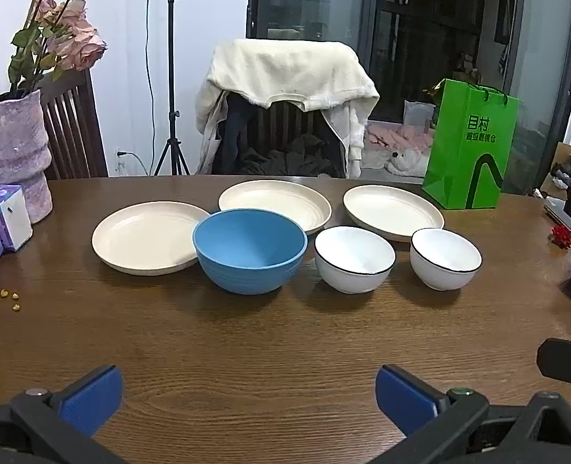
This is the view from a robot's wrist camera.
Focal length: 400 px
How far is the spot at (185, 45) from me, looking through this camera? approximately 1.688 m
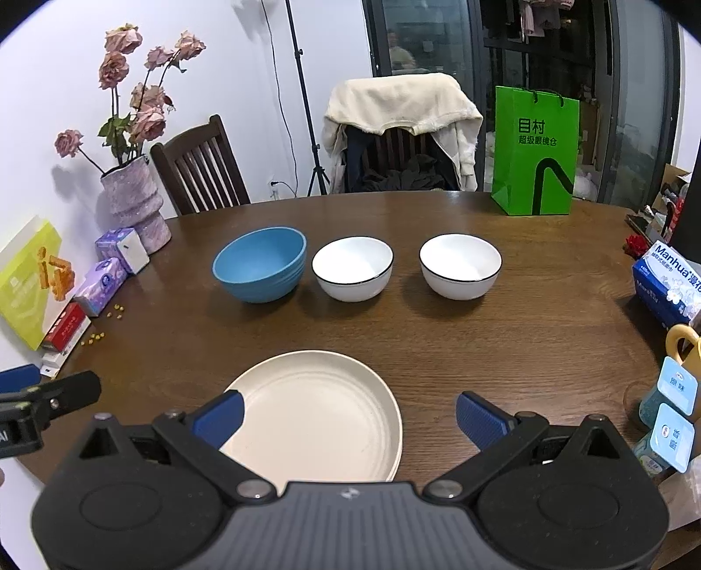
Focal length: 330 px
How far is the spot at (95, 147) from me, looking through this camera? approximately 0.553 m
